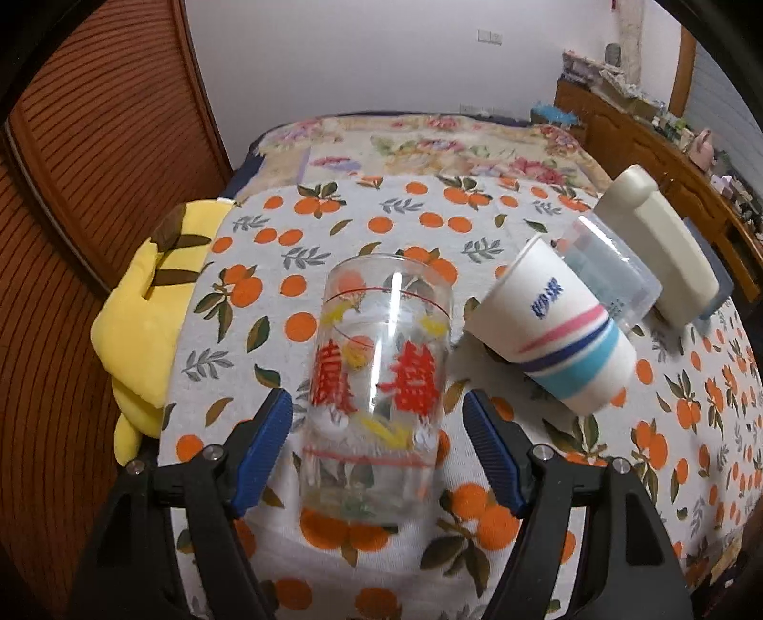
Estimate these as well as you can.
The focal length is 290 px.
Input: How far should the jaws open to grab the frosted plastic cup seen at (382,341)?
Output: 0.051 m
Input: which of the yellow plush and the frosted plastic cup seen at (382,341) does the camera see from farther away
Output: the yellow plush
